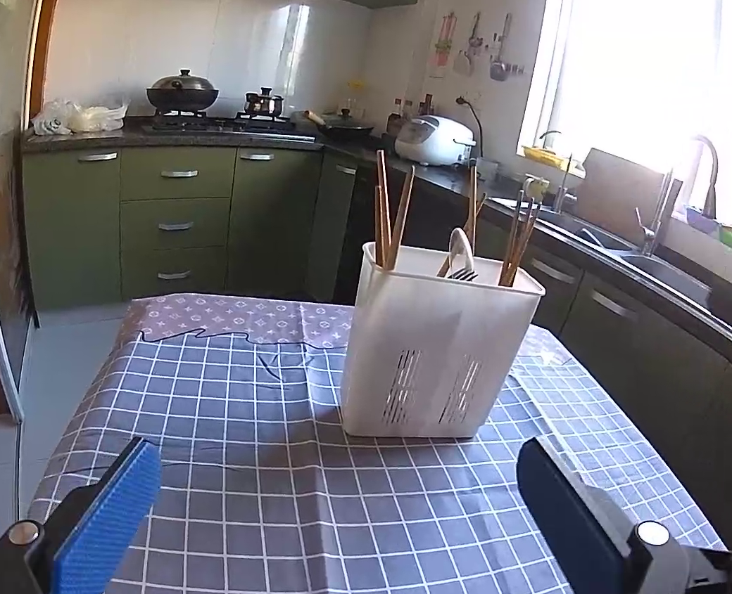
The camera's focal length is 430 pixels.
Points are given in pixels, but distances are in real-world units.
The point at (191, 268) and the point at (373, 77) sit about 1456 millimetres from each other.
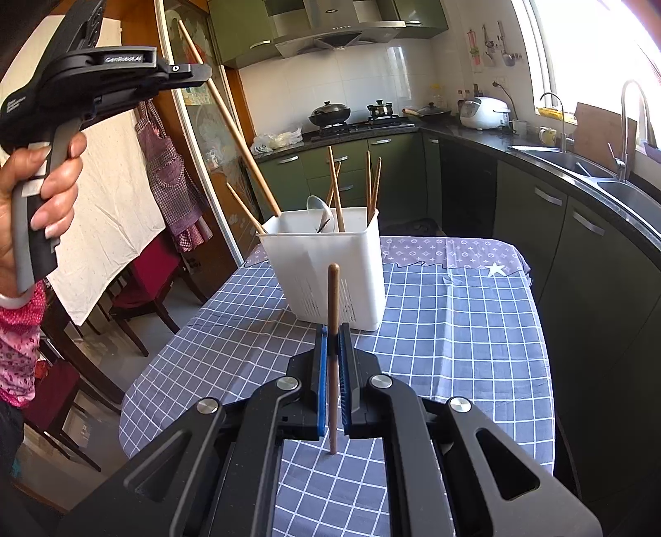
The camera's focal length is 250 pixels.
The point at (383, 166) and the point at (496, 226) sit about 982 millimetres from each other.
